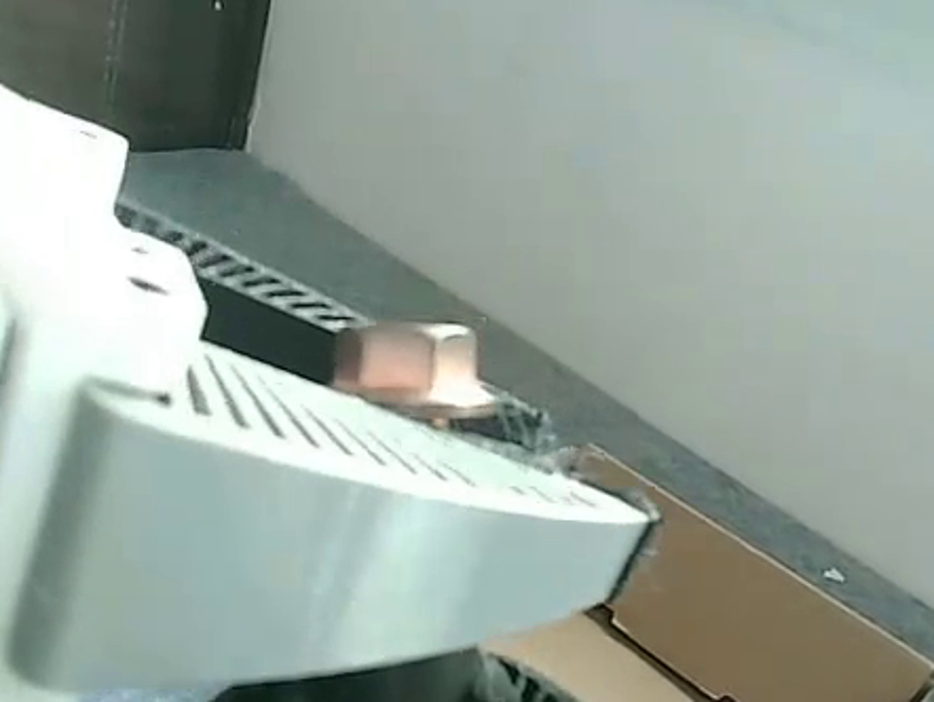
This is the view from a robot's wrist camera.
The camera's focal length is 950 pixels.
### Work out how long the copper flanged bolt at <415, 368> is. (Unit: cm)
about 1.6 cm

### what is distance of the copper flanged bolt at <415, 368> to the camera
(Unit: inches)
about 4.1 in

